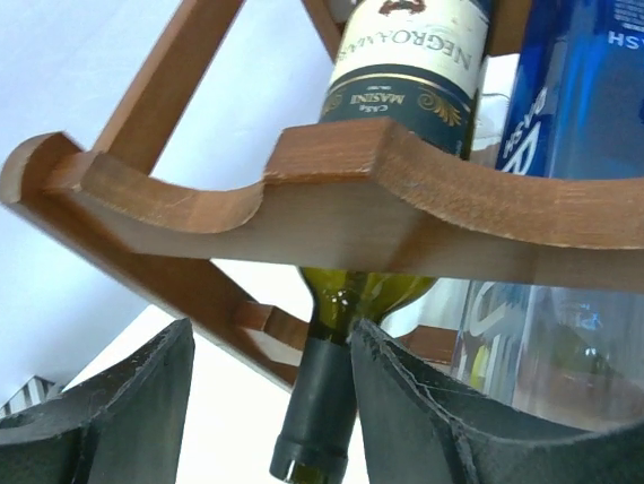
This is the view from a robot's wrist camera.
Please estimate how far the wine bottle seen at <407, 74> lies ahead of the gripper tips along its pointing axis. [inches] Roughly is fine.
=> 4
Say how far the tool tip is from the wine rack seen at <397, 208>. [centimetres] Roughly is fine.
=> 7
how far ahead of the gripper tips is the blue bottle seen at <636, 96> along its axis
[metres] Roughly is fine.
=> 0.03
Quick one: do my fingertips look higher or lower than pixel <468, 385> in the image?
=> Higher
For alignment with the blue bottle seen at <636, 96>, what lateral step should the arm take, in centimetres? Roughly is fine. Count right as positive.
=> +10
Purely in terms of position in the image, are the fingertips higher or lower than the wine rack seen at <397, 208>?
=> Lower
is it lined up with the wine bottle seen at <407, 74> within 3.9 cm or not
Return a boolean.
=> False
